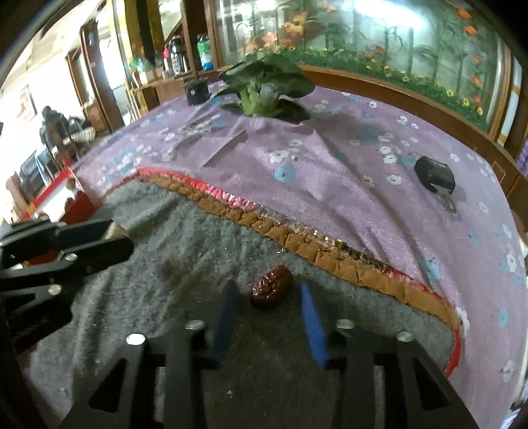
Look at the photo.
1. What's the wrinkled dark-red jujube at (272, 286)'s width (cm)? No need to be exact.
2cm.
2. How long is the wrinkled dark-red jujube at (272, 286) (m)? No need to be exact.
0.03m.
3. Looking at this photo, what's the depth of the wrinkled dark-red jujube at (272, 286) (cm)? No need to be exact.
11cm.
